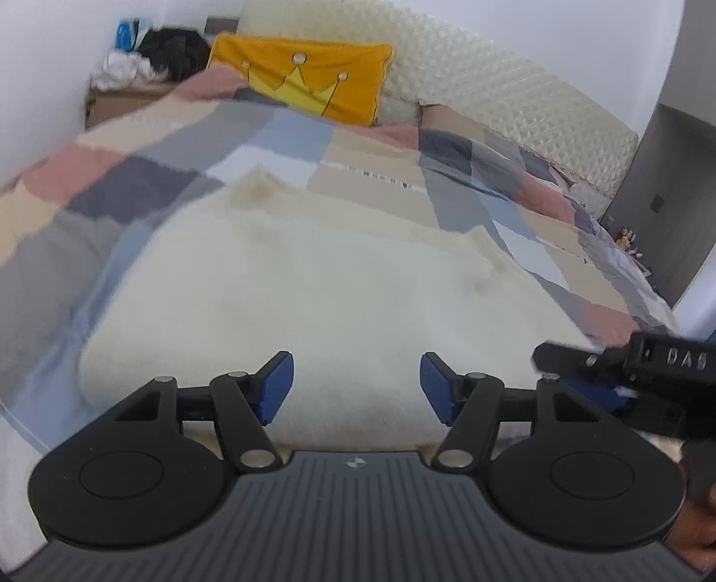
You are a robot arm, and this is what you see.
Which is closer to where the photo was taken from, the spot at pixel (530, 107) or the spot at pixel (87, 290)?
The spot at pixel (87, 290).
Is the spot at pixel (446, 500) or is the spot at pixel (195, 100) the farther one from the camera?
The spot at pixel (195, 100).
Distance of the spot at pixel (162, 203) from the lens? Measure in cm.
40.6 cm.
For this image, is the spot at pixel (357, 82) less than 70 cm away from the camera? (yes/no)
No.
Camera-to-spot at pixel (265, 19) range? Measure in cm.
99.7 cm.
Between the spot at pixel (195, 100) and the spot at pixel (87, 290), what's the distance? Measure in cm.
81.6 cm.
